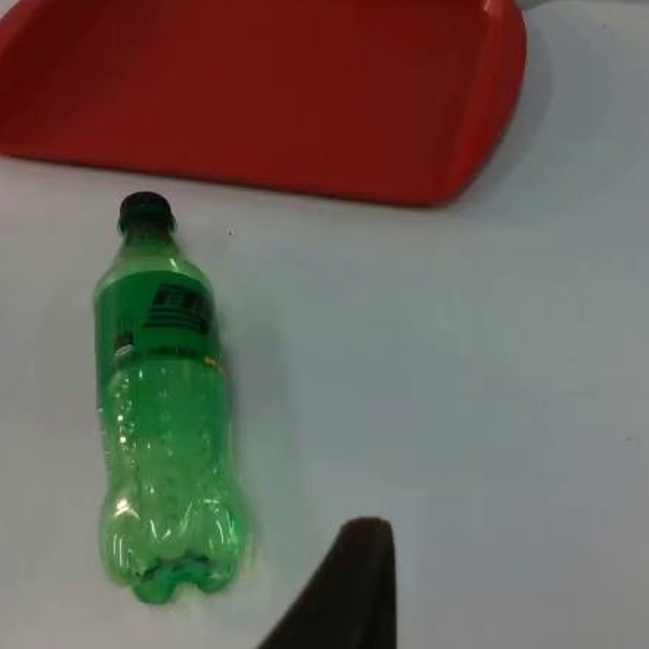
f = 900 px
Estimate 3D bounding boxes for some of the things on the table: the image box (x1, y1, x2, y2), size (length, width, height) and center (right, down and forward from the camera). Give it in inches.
1. green plastic bottle: [95, 192, 247, 603]; [9.1, 2.4, 2.3]; [-3.2, 0.9, 18.6] in

